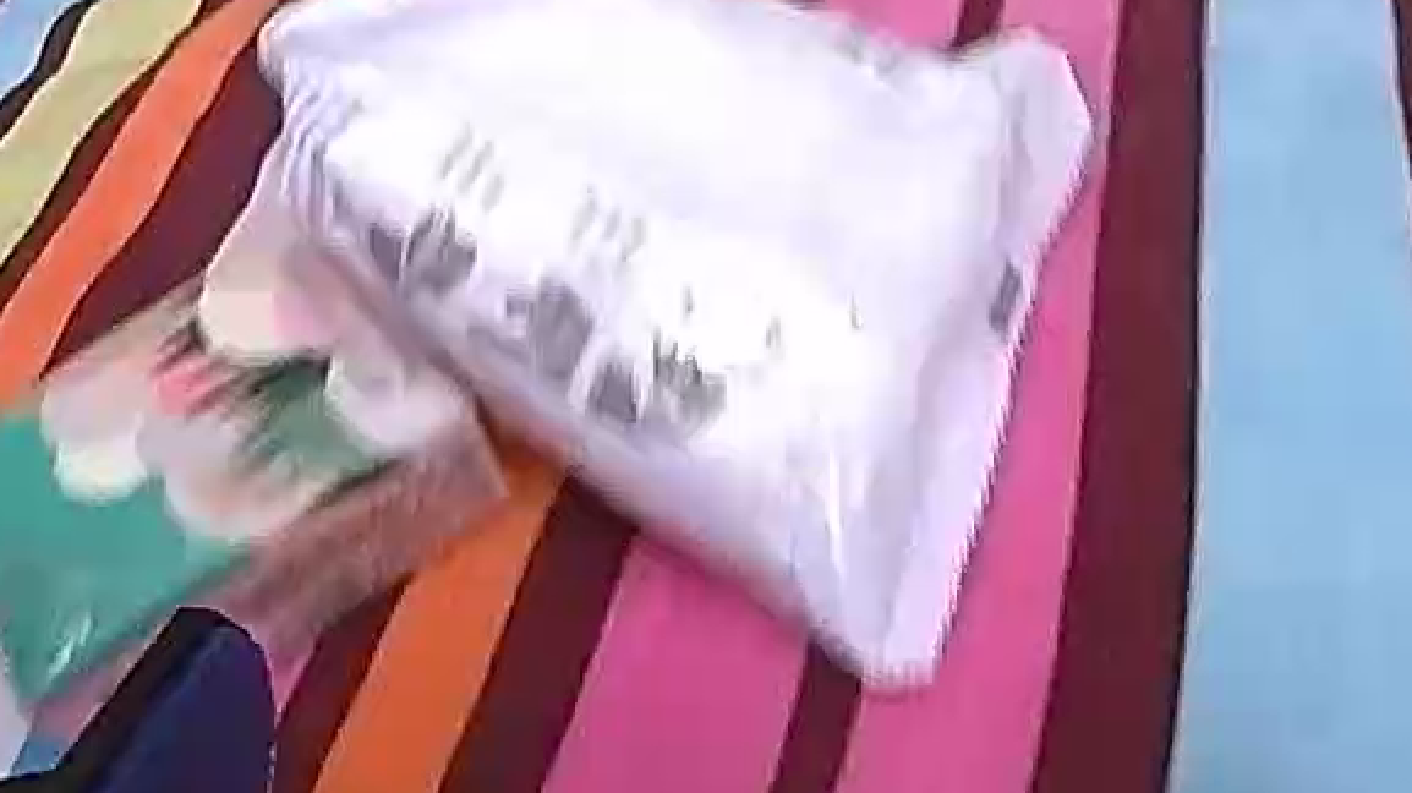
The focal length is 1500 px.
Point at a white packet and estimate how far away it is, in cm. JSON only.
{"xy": [718, 238], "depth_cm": 17.2}
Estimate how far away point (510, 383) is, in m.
0.170
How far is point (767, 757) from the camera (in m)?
0.161
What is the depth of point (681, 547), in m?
0.183
